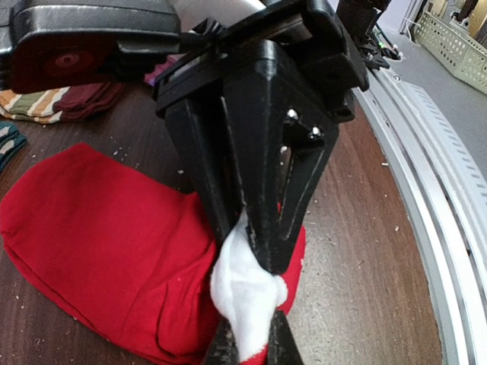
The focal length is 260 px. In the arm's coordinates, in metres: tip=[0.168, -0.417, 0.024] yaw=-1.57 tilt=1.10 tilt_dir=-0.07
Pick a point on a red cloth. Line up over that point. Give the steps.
Red cloth: pixel (114, 245)
Where the gripper would land: (252, 320)
Error right in the image ≈ -0.067 m
Error up in the image ≈ 0.030 m
Image right, in the arm's axes = (cos(yaw), sin(yaw)) = (cos(-1.57), sin(-1.57)) = (0.001, -1.000)
Image up, in the arm's axes = (-sin(yaw), cos(yaw)) = (1.000, 0.001)
Move = error right × image right + error up × image up = -0.067 × (0.001, -1.000) + 0.030 × (1.000, 0.001) = (0.030, 0.067) m
Goal = tip + move = (0.168, -0.417) + (0.030, 0.067) = (0.198, -0.350) m
Distance to move = √(0.030² + 0.067²) = 0.073 m
Lined up before the move (within 0.02 m)? 0.073 ≥ 0.02, so no
